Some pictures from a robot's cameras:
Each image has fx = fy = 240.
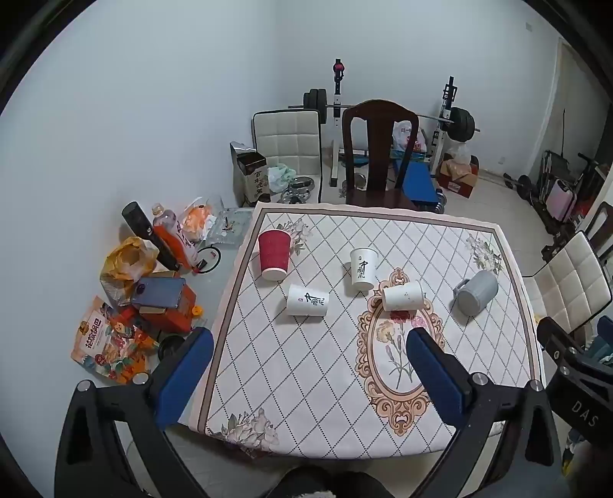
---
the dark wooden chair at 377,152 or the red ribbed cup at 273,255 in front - the red ribbed cup
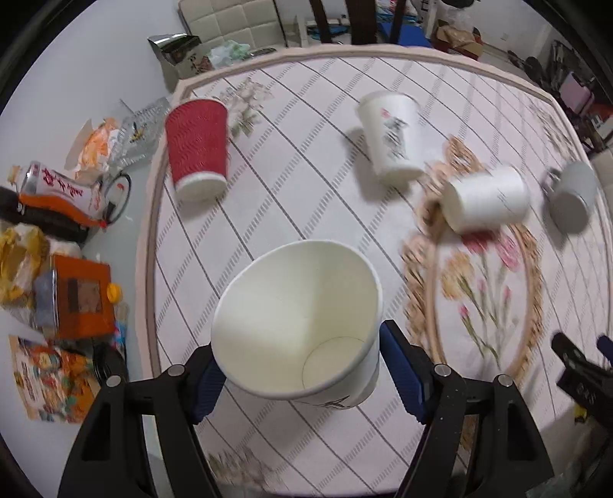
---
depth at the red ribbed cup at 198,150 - 21 cm
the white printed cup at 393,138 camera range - 19 cm
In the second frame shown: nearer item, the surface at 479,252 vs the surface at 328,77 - the surface at 479,252
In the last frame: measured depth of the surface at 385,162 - 20 cm
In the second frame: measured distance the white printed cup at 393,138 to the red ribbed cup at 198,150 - 20 cm
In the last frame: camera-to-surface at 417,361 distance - 7 cm
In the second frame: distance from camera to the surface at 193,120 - 21 cm
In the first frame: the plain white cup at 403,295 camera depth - 49 cm
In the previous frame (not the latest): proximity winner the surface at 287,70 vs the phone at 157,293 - the phone at 157,293
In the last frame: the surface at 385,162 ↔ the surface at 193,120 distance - 21 cm
